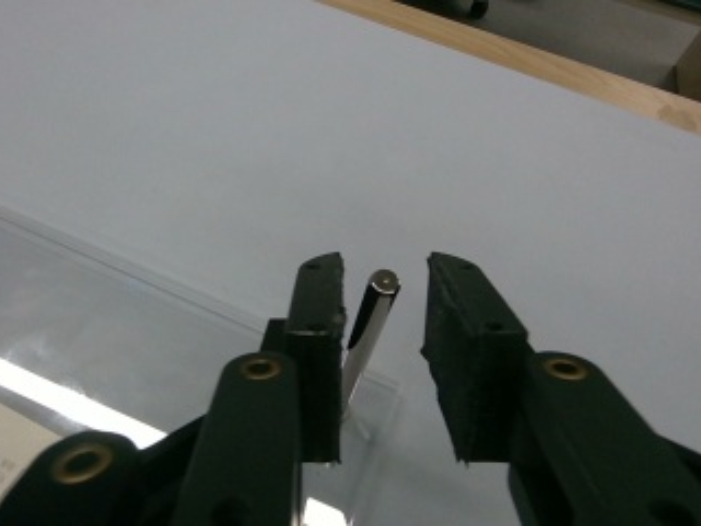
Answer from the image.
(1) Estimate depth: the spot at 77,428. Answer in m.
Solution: 0.126 m
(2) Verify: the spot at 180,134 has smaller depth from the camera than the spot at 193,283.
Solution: no
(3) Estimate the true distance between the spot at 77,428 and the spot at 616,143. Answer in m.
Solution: 0.262 m
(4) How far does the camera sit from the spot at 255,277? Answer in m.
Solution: 0.164 m
